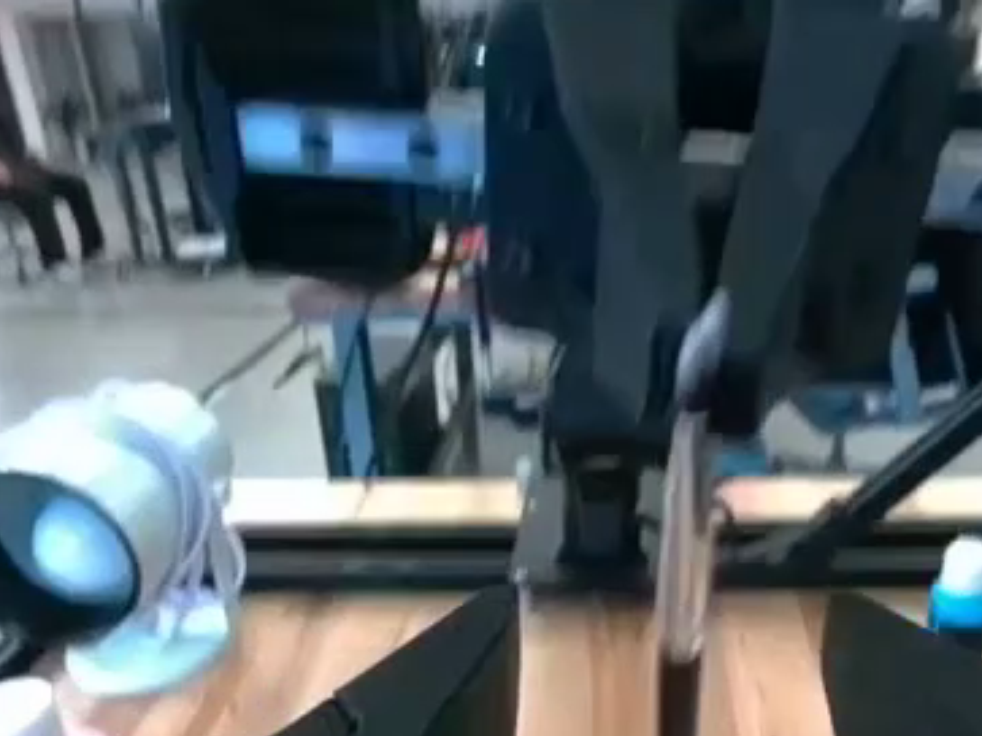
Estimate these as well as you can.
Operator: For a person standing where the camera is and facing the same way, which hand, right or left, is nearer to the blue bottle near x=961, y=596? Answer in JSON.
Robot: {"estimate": "right"}
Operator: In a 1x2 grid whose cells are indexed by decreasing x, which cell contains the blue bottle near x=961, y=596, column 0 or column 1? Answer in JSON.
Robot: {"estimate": "column 0"}
